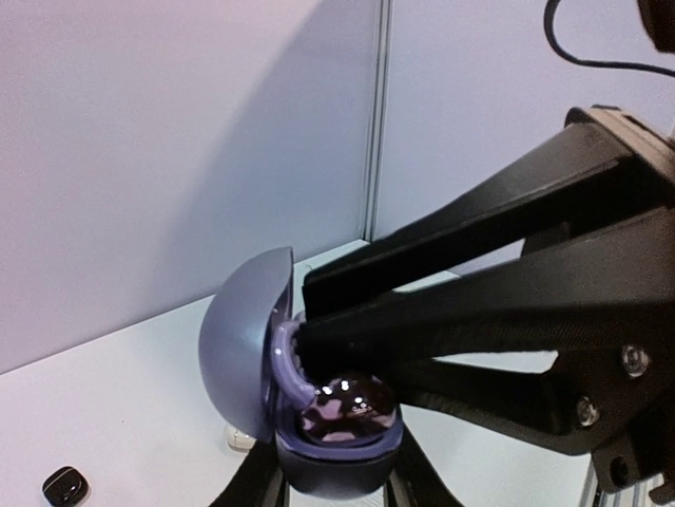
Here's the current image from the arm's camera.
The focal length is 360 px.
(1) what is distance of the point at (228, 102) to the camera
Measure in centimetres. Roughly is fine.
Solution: 59 centimetres
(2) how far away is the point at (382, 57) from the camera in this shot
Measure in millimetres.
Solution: 853 millimetres
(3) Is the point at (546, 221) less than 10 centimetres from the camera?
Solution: yep
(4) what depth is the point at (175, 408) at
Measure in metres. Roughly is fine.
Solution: 0.41 metres
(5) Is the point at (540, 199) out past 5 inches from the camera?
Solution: nope
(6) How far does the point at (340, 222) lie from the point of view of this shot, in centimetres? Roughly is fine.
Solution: 95 centimetres
